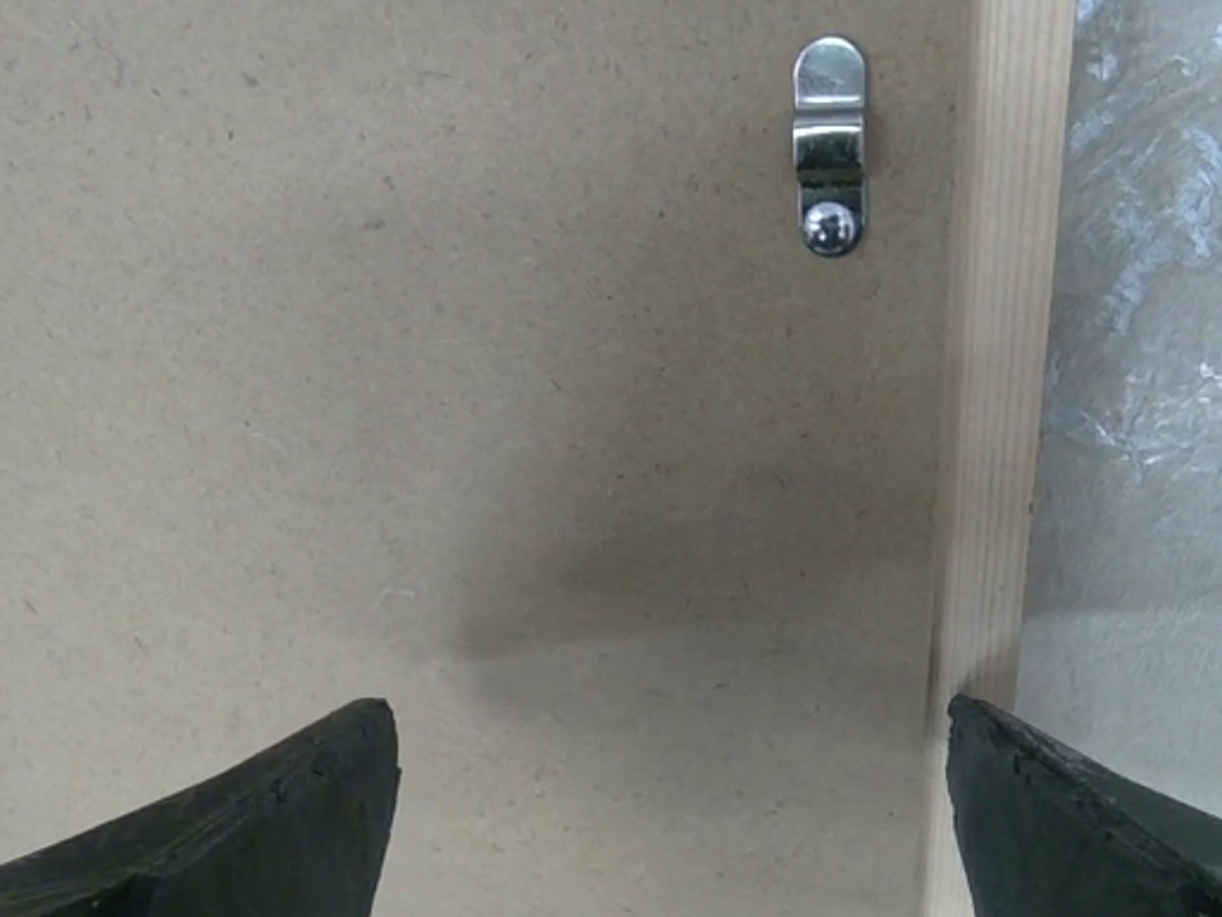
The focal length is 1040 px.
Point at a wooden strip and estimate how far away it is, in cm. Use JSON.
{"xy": [1018, 239], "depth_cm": 13.0}
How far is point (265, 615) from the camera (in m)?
0.18
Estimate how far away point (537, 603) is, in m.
0.17
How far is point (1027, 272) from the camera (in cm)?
13.1
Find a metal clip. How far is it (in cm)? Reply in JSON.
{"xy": [830, 72], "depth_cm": 12.6}
